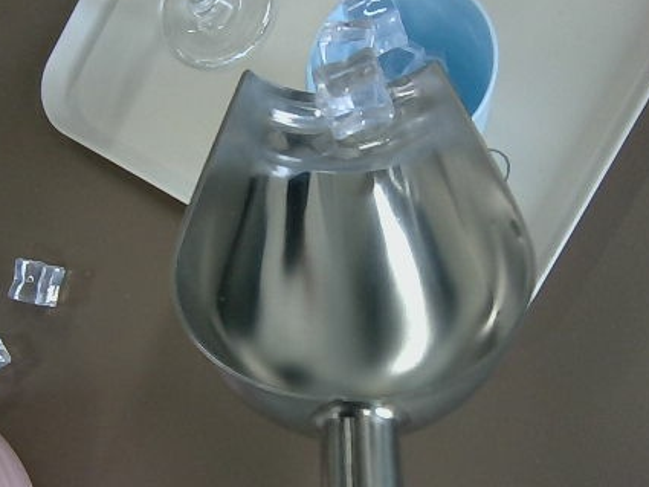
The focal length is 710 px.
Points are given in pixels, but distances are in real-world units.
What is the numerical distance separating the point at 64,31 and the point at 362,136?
0.32 meters

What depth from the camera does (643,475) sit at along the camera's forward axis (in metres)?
0.31

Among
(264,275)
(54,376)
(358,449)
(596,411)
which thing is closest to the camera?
(358,449)

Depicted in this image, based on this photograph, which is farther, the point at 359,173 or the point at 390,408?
the point at 359,173

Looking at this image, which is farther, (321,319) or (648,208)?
(648,208)

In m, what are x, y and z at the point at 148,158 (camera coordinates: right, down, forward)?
(-0.101, -0.049, 0.405)

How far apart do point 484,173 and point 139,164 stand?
27.8 cm

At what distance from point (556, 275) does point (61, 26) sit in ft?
1.06

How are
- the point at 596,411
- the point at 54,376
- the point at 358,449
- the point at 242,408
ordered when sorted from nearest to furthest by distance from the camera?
the point at 358,449, the point at 596,411, the point at 242,408, the point at 54,376

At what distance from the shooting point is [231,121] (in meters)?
0.18

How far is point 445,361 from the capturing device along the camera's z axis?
0.483ft

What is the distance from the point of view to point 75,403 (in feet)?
1.30

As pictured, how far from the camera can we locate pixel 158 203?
40.0 centimetres

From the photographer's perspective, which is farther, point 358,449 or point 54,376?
point 54,376

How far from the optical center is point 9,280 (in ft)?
1.38

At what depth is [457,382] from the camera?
148 millimetres

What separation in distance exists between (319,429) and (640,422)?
23.0cm

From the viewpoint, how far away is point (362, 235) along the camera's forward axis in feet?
0.51

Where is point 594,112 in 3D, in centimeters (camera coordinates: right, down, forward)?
(12.8, -6.2, 34.1)

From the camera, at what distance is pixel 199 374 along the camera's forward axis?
0.38 meters

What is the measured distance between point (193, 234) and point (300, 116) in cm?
4.0

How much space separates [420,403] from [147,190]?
0.29 m

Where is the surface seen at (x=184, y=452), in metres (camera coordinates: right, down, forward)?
(-0.076, 0.113, 0.375)
